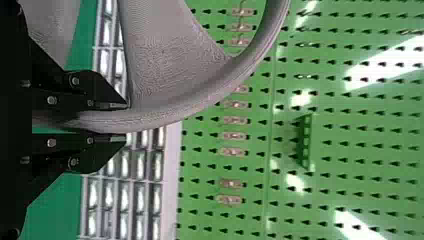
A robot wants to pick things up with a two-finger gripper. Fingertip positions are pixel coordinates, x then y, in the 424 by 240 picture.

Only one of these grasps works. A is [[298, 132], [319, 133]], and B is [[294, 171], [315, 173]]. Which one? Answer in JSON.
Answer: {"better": "A", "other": "off_balance"}

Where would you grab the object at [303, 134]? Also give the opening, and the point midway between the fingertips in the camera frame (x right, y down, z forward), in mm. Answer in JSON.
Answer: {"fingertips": [[296, 136], [320, 138]], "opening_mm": 70, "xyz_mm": [278, 45, 627]}

